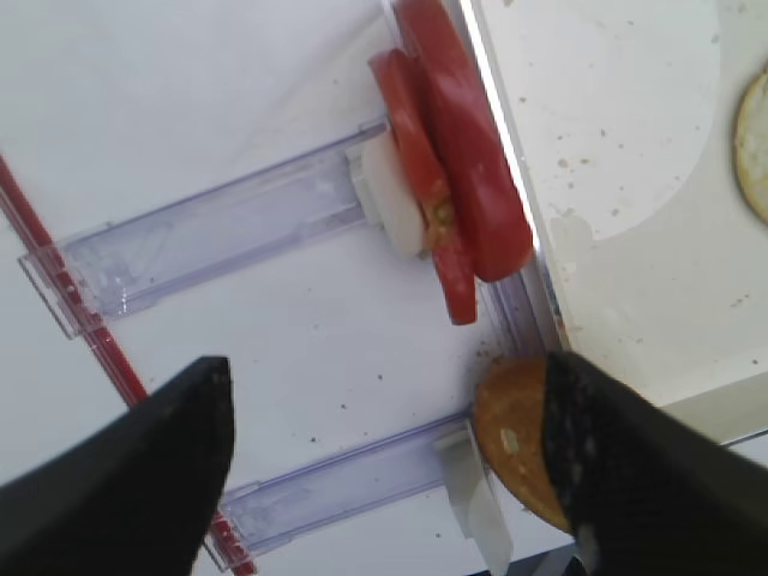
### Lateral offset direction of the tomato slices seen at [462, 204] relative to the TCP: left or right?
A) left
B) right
B

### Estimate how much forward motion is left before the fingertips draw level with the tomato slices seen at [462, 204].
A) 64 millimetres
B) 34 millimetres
A

